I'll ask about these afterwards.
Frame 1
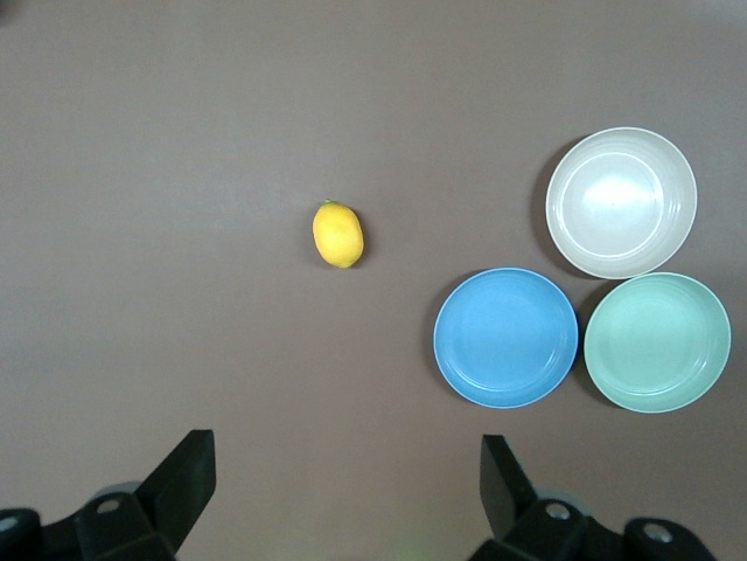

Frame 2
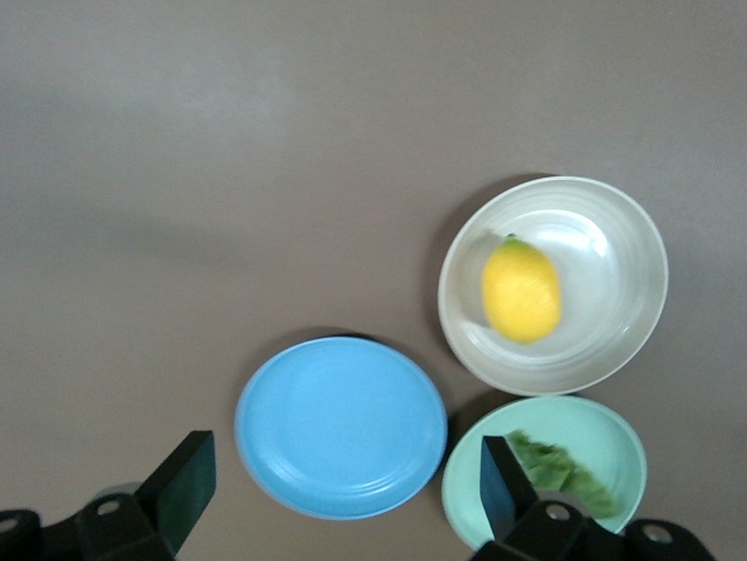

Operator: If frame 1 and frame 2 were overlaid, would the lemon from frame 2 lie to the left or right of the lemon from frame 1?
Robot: right
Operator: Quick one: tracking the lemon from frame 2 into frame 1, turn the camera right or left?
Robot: left
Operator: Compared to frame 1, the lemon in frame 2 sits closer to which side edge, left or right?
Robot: right
